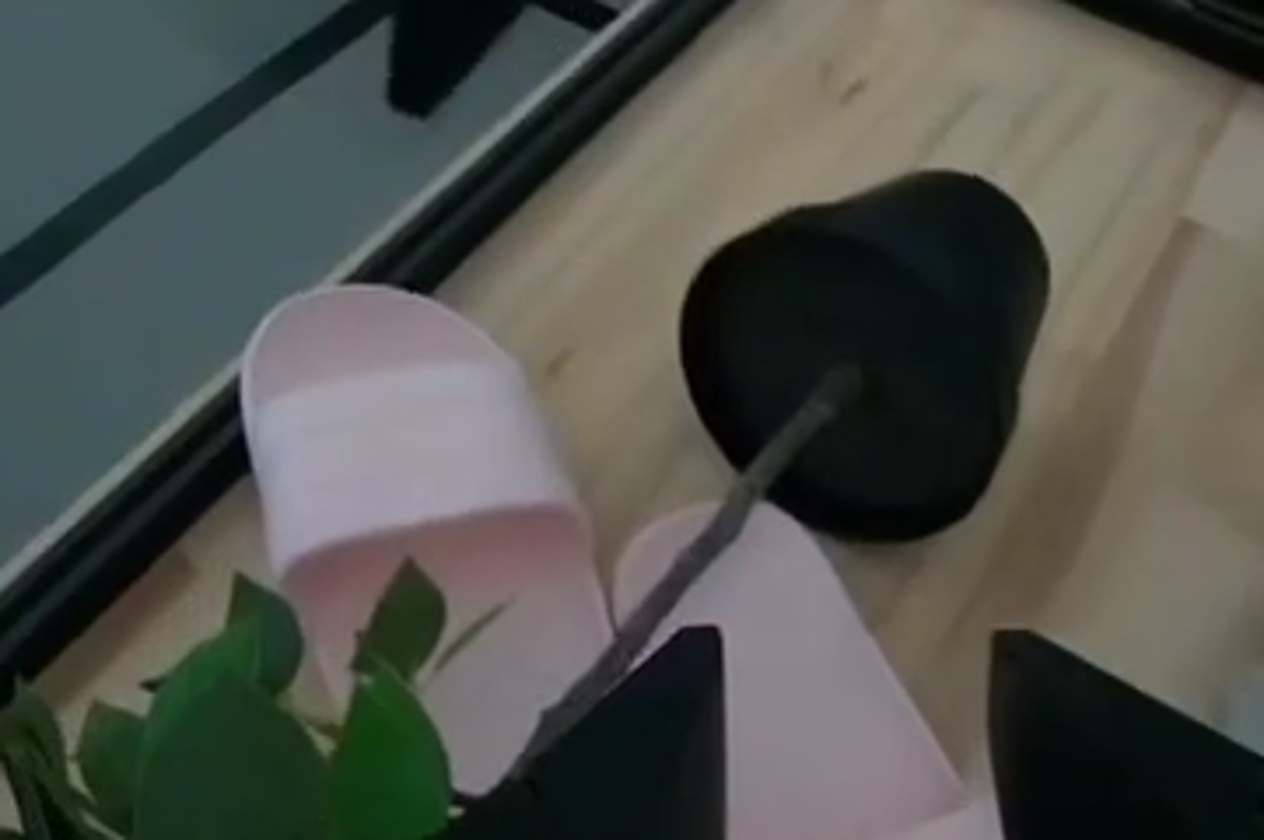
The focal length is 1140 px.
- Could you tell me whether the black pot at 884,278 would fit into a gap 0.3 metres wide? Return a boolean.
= true
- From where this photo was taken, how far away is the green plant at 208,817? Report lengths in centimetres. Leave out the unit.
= 15.8
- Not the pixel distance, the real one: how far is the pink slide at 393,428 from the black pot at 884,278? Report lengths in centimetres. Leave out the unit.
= 16.2
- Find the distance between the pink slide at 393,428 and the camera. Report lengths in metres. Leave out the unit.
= 0.362
